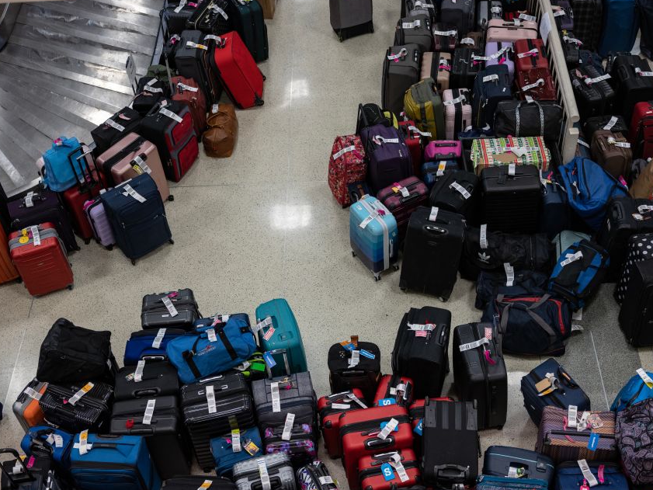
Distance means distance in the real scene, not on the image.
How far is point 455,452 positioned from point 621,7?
18.4 feet

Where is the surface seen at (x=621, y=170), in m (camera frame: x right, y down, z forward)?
(2.51, -0.64, 7.39)

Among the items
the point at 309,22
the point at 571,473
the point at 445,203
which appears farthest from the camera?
the point at 309,22

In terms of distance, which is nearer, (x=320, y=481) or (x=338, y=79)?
(x=320, y=481)

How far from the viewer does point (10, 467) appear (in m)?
5.54

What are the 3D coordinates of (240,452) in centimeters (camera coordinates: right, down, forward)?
(-57, 138, 571)

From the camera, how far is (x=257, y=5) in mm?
8943

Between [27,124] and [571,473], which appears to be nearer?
[571,473]

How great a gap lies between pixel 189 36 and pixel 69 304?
305 cm

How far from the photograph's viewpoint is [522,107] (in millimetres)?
7267

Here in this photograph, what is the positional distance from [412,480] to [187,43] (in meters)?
5.00

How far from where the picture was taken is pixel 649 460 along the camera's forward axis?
5232mm

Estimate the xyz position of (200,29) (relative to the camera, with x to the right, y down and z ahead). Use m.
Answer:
(-1.30, -2.24, 8.84)

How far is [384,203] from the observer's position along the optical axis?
7.07 meters

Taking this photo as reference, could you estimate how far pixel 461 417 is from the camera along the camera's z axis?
18.2ft

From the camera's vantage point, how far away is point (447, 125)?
781 centimetres

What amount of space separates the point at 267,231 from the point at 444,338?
7.38 ft

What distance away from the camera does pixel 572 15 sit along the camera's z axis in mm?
8850

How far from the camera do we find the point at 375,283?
7160 mm

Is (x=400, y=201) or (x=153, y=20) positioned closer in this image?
(x=400, y=201)

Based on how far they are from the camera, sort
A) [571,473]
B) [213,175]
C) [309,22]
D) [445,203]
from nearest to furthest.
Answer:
[571,473] → [445,203] → [213,175] → [309,22]

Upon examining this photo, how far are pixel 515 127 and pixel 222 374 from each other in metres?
3.26

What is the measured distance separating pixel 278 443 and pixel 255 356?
65 centimetres
